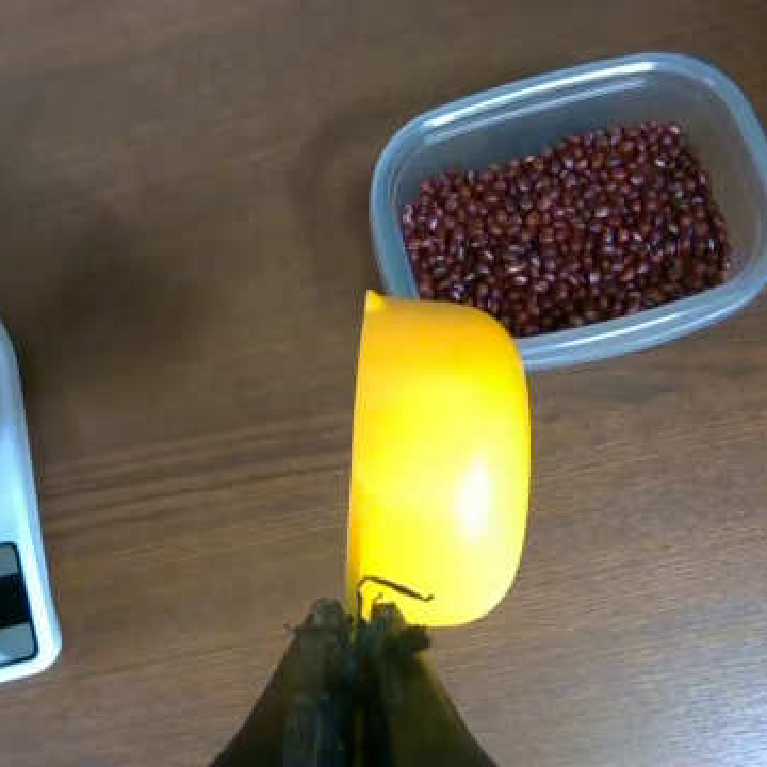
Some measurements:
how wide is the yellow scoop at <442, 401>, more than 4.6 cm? no
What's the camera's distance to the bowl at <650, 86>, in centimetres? about 29.3 cm
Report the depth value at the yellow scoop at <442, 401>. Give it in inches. about 4.0 in
